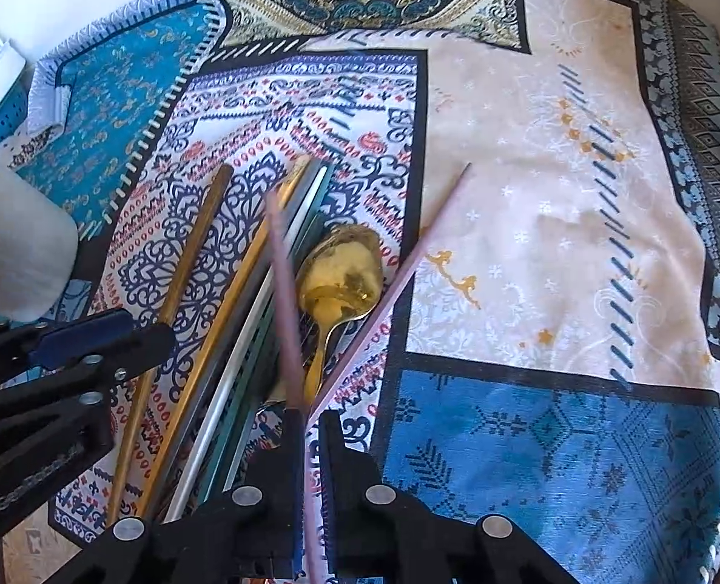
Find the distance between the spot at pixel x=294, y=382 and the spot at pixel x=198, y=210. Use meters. Somewhere around 0.110 m.
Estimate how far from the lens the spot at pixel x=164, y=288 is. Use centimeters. Its depth is about 17.1 cm.
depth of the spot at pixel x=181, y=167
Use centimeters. 19.5 cm, roughly.
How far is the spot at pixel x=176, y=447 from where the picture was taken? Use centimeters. Roughly 13.9 cm.
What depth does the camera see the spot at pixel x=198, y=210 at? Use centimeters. About 18.5 cm from the camera.
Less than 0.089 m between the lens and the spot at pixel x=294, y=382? no
